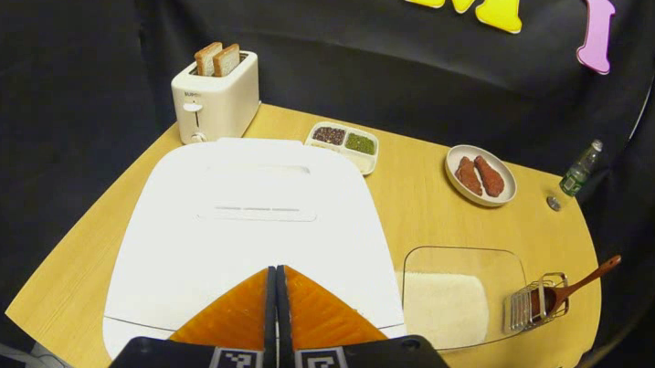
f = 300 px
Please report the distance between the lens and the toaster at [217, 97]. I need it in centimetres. 42.4 cm
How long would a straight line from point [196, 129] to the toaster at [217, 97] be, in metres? 0.088 m
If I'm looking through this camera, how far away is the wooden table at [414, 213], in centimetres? 49.5 cm
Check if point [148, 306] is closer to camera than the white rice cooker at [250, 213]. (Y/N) Y
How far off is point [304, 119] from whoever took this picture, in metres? 0.648 m
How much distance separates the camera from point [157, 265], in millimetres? 173 mm
